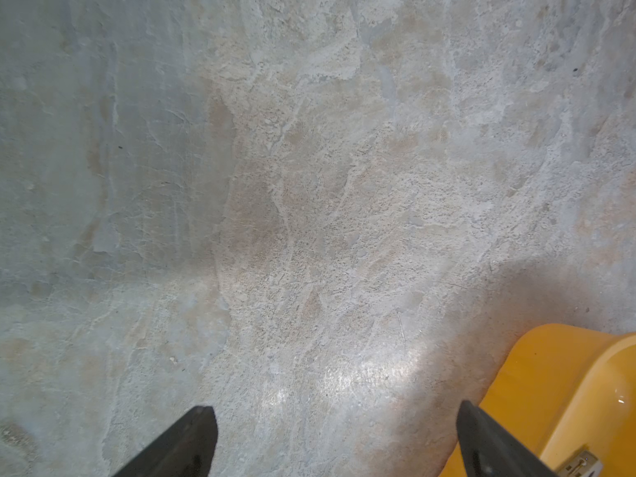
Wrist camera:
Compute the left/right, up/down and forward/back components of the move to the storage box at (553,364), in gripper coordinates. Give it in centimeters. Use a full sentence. You'd move 14.1 cm to the right, 5.5 cm down and 7.0 cm forward.
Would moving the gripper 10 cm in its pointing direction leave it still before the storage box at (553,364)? No
